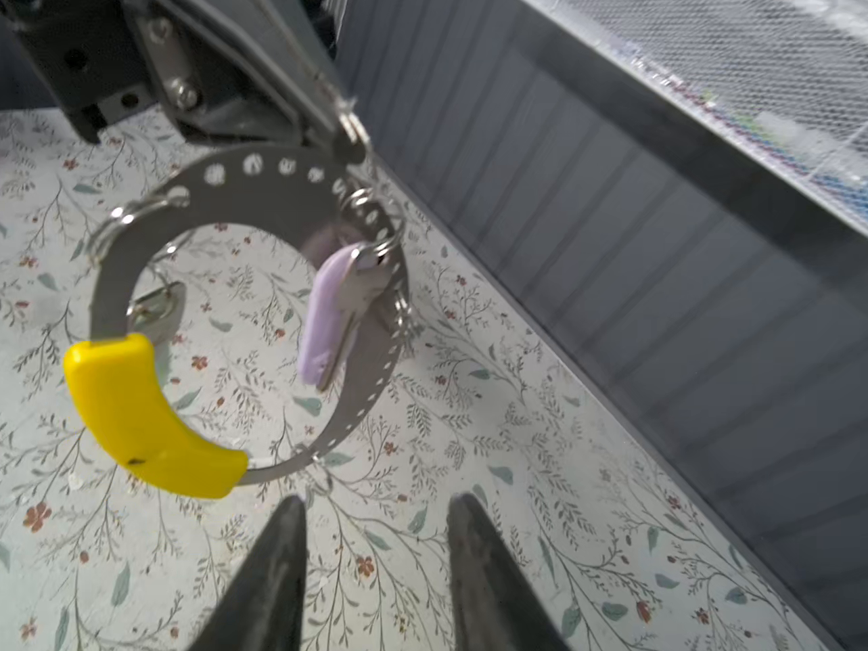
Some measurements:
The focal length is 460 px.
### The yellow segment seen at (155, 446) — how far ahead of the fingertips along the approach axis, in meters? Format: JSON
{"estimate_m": 0.007}

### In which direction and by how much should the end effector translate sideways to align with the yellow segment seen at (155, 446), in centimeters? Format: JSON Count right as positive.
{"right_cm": -4.6}

